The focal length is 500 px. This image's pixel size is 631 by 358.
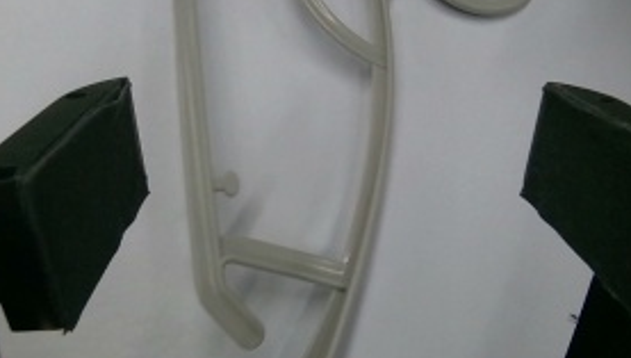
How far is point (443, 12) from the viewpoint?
0.840 feet

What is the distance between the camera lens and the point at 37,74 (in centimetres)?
23.4

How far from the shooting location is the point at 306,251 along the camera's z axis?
0.679 feet

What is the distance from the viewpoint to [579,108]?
0.294 ft

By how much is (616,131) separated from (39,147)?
91 millimetres

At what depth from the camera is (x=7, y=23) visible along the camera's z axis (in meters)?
0.244

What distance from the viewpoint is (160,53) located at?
24.0 centimetres

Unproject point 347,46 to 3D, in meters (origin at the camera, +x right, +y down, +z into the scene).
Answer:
(0.015, -0.064, 0.236)

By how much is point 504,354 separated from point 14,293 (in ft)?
0.584

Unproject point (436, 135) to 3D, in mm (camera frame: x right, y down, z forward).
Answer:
(56, -20, 229)

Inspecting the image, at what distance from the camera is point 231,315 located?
0.565 feet

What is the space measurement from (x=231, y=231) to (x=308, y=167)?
0.044 metres

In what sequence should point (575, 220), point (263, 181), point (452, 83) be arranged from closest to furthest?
point (575, 220) < point (263, 181) < point (452, 83)

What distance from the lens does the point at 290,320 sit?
0.645 feet

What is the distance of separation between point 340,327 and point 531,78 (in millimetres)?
154

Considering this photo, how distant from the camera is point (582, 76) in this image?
0.244m

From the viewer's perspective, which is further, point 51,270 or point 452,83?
point 452,83

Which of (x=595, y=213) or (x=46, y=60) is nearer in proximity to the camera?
(x=595, y=213)

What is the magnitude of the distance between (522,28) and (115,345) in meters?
0.241

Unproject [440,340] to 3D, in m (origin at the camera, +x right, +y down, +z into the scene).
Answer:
(0.049, 0.063, 0.196)

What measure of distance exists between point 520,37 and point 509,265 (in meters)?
0.120

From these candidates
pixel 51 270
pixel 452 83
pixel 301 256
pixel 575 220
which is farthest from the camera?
pixel 452 83

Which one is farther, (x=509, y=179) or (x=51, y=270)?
(x=509, y=179)
